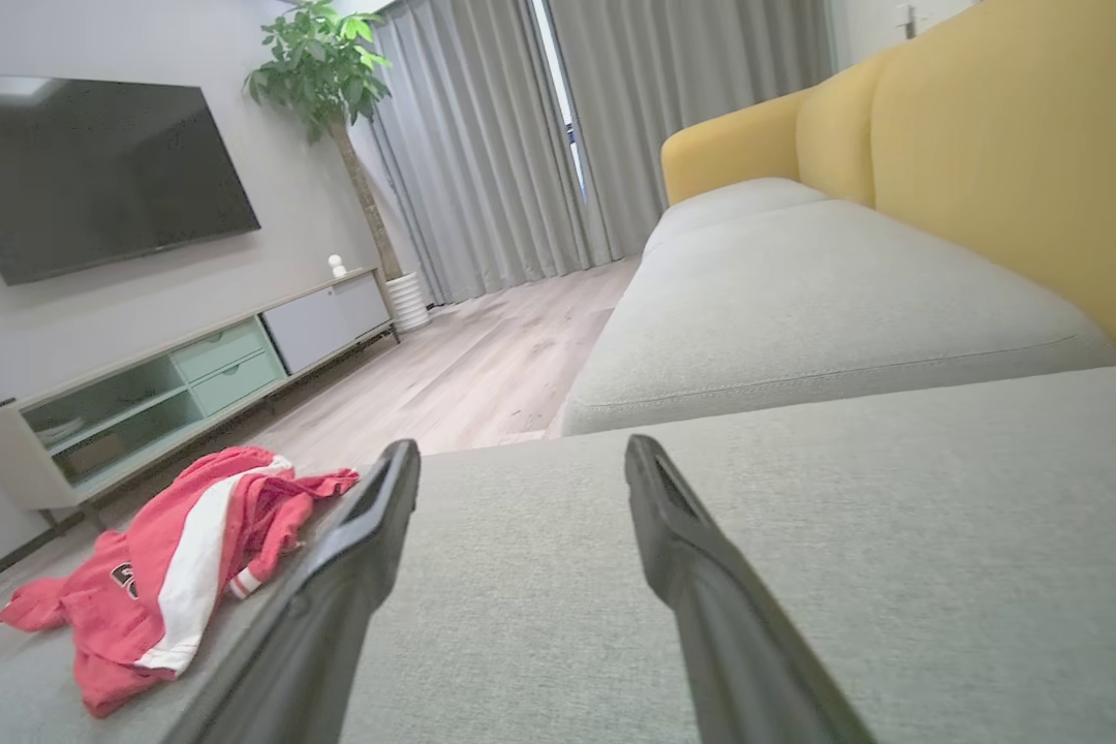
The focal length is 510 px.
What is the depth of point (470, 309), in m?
3.55
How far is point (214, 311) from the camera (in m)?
2.49
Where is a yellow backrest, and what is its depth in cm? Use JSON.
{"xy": [990, 155], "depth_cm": 67.5}
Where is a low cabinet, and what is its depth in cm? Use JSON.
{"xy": [162, 404], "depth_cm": 205.5}
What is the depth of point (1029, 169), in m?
0.58
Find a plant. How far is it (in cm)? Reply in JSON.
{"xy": [319, 52], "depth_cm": 270.3}
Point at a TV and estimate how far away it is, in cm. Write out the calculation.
Location: (70, 155)
Endpoints: (58, 78), (101, 264)
Span in pixels = sqrt((101 - 58)^2 + (264 - 78)^2) = 191 px
Actual span ≈ 74.0 cm
Depth = focal length * actual span / span in pixels = 510 * 74.0 / 191 = 197.6 cm
